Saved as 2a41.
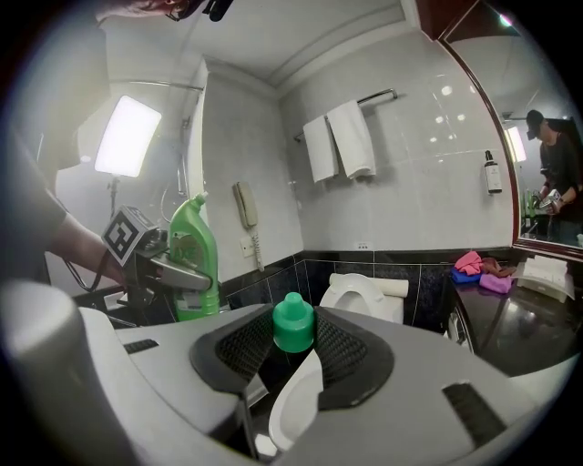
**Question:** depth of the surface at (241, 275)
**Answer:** ~611 millimetres

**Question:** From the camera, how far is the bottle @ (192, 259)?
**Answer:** ~194 millimetres

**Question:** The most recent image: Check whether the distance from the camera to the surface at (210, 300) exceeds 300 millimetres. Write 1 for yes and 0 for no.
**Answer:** 0

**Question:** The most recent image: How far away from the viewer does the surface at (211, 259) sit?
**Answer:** ~205 millimetres

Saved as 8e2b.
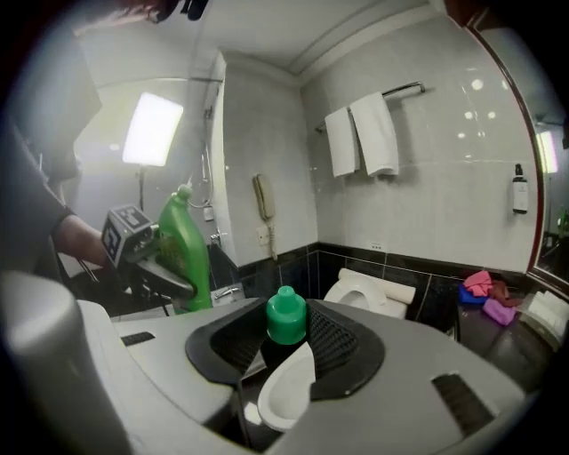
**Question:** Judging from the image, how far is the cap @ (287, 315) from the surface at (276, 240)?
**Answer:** ~645 millimetres

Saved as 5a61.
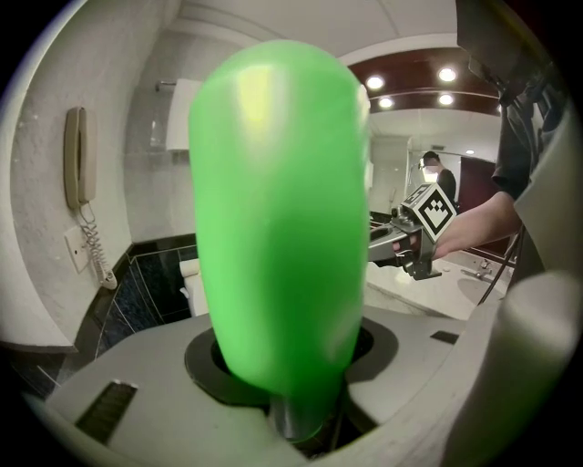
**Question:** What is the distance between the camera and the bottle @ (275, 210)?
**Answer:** ~41 millimetres

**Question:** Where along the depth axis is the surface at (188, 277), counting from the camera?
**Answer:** ~591 millimetres

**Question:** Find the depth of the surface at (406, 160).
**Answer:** ~1665 millimetres

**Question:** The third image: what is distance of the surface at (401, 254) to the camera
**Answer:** ~186 millimetres

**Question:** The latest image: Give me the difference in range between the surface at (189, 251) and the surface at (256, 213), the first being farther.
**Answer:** ~596 millimetres

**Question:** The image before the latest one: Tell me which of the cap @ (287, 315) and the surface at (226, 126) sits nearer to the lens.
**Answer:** the cap @ (287, 315)

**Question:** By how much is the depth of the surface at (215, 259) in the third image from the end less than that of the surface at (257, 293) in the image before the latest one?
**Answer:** 469 millimetres

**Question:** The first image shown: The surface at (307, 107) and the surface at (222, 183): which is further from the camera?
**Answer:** the surface at (307, 107)

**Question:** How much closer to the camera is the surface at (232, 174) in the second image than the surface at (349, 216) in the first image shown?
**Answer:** 125 millimetres

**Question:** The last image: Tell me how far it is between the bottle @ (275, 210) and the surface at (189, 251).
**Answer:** ~807 millimetres

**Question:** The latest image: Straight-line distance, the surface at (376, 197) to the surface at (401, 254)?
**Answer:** ~2402 millimetres

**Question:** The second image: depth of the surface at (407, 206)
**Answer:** ~466 millimetres

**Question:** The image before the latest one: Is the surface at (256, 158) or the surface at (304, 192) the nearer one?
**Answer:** the surface at (256, 158)

